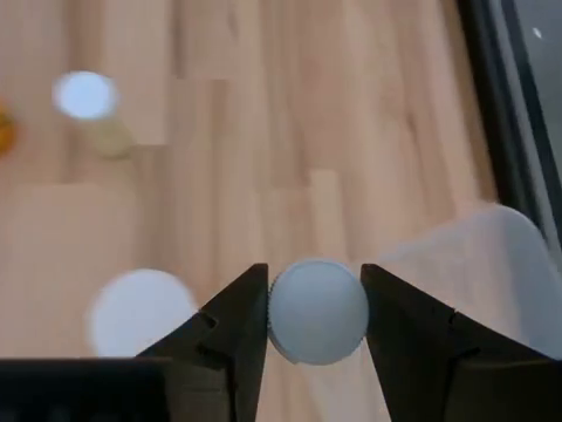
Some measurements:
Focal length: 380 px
| distance from camera to the surface at (294, 164) (cm) | 27 |
| est. distance the surface at (18, 186) to the surface at (515, 39) (cm) | 41 |
| the surface at (18, 186) camera range (cm) | 23 |
